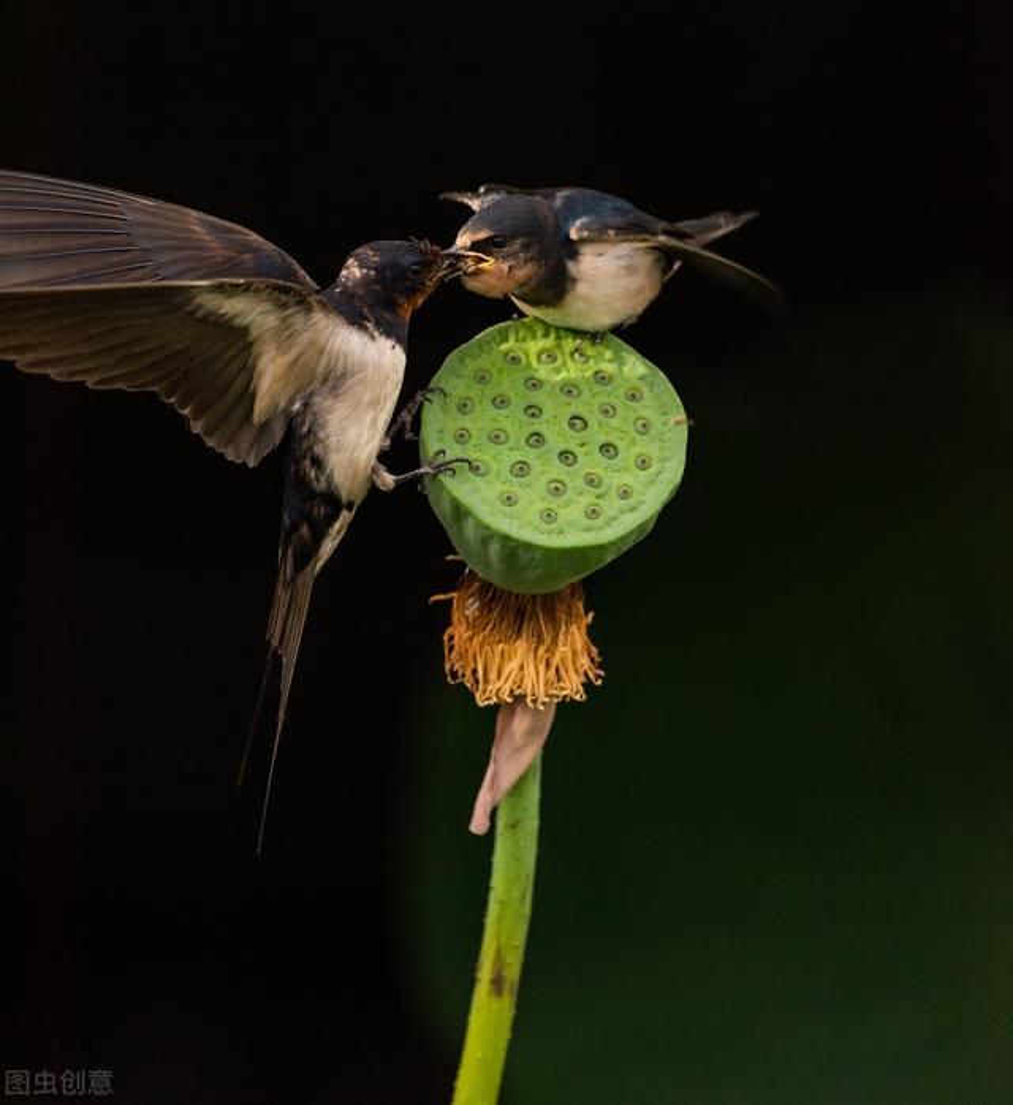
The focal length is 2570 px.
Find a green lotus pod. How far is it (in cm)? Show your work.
Pixel: (551, 451)
Opposite edges: (504, 588), (589, 337)
Span in the image = √((589 - 504)² + (588 - 337)²) = 265 px
True span ≈ 7.4 cm
Distance from the camera = focal length × true span / span in the image = 2570 × 7.4 / 265 = 71.8 cm
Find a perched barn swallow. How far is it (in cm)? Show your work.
Pixel: (588, 254)
Opposite edges: (455, 244), (777, 292)
Span in the image = √((777 - 455)² + (292 - 244)²) = 326 px
True span ≈ 9.6 cm
Distance from the camera = focal length × true span / span in the image = 2570 × 9.6 / 326 = 75.7 cm
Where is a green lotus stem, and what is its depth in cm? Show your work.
Pixel: (500, 945)
Opposite edges: (475, 1104), (538, 755)
Span in the image = √((538 - 475)² + (1104 - 755)²) = 355 px
True span ≈ 10.0 cm
Distance from the camera = focal length × true span / span in the image = 2570 × 10.0 / 355 = 72.4 cm
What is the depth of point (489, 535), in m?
0.70
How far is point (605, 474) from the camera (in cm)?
71.3
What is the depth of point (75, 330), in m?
0.69
